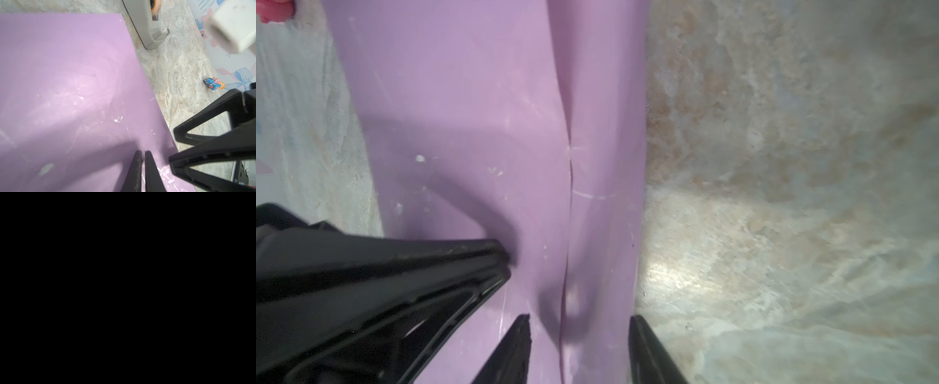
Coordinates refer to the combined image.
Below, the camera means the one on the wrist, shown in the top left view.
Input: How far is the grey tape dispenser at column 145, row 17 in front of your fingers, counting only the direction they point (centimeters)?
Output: 20.0 cm along the approach axis.
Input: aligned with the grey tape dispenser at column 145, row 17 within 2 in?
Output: No.
